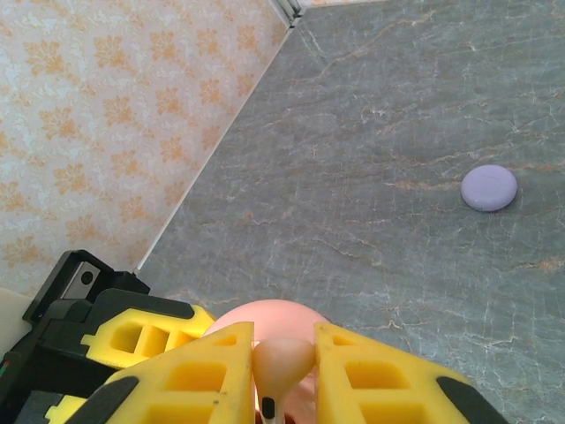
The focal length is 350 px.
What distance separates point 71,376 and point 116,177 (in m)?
0.572

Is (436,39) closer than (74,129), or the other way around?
(436,39)

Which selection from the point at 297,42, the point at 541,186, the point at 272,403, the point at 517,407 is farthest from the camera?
the point at 297,42

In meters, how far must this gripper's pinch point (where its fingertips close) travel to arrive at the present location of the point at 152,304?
0.063

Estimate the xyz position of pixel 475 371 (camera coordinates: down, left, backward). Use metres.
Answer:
(0.143, -0.166, -0.300)

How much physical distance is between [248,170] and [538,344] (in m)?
0.444

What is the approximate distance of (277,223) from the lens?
0.500 metres

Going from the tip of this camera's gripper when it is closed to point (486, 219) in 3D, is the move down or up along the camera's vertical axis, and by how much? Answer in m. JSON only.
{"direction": "up", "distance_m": 0.025}

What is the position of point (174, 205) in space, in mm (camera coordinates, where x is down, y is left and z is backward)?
(-8, 240, -739)

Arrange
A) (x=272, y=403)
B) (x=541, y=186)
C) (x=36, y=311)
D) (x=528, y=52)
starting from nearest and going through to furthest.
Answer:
1. (x=272, y=403)
2. (x=36, y=311)
3. (x=541, y=186)
4. (x=528, y=52)

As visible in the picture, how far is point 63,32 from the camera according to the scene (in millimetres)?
518

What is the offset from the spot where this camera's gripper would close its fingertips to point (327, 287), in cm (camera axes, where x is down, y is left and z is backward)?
(5.9, -4.9, -32.0)

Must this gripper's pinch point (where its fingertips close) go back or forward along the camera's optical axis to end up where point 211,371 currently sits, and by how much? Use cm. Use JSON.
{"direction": "back", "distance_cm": 2.3}

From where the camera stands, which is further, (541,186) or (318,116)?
(318,116)

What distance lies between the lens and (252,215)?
536 millimetres

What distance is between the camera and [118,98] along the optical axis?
599mm

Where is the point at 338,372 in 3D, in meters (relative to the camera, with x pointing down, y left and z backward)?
(0.031, -0.010, -0.065)

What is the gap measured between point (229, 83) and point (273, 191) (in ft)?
1.085

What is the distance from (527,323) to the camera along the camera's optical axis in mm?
295

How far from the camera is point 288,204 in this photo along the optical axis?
50.4 cm

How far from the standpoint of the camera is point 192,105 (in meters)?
0.697

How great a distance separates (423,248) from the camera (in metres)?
0.371

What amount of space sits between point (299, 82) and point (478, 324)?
1.545ft

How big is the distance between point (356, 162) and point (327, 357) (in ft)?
1.368

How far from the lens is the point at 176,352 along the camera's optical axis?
0.239ft

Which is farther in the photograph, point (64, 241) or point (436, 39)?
point (64, 241)

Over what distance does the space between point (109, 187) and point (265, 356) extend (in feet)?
2.104
